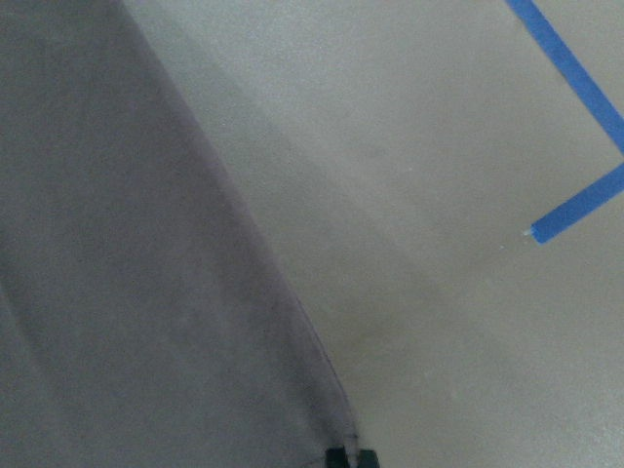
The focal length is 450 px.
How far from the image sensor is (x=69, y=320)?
0.663 feet

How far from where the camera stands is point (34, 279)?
0.206 meters

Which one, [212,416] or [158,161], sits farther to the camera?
[158,161]

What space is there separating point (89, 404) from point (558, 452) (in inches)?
8.07

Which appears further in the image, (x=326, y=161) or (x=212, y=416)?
(x=326, y=161)

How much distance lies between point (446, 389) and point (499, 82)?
14.4 centimetres

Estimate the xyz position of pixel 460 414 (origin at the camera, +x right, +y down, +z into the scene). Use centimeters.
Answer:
(6.5, 8.0, 19.9)

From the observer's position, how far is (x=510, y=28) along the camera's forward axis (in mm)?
214

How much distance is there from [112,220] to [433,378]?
16.2cm

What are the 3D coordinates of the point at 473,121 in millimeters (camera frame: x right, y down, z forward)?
(75, -52, 211)

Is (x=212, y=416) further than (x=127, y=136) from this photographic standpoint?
No

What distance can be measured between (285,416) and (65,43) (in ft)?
0.678

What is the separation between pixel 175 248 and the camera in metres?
0.204

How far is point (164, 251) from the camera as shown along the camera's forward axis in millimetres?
204

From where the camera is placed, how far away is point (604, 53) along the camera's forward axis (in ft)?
0.690

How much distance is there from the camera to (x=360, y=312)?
0.673ft

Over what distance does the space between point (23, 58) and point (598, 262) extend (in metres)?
0.289

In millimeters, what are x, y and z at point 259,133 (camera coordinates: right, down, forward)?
(-26, -48, 217)

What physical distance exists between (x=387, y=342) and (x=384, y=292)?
23mm

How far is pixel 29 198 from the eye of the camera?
0.694ft

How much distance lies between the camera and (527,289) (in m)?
0.202
